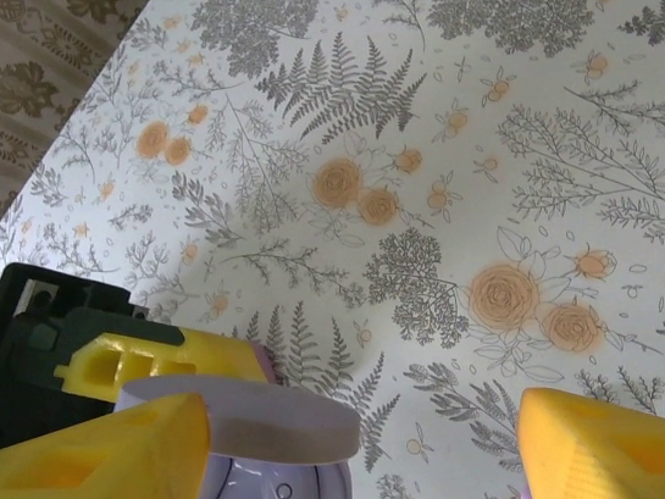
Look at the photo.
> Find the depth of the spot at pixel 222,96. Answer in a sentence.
I'd estimate 44.2 cm.
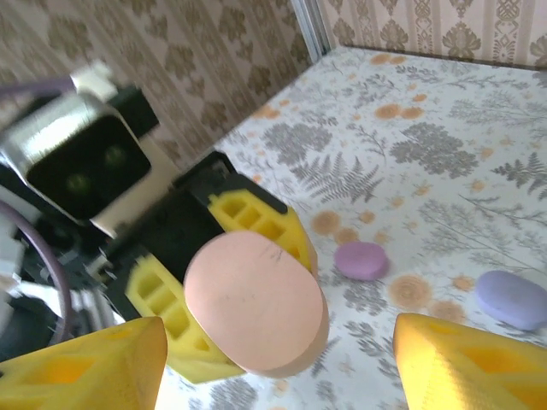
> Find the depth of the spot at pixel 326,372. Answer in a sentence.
I'd estimate 33.9 cm.
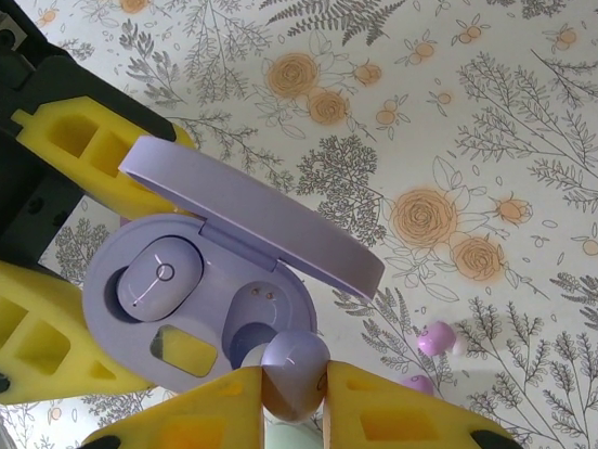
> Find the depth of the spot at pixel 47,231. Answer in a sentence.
I'd estimate 15.0 cm.
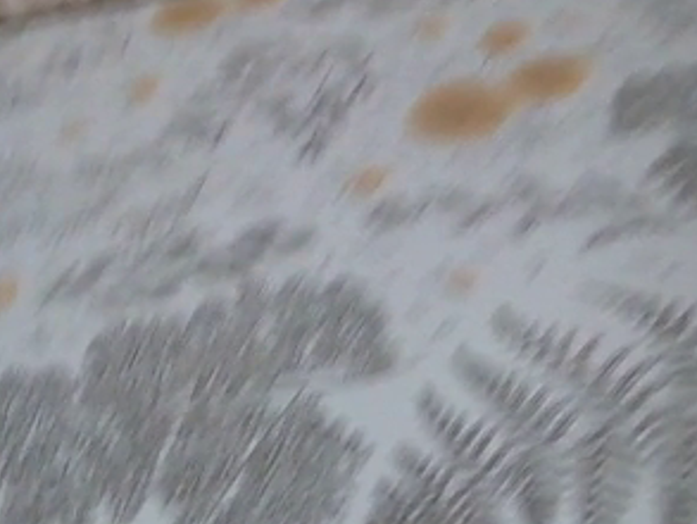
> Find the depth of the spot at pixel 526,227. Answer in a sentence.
I'd estimate 32.7 cm.
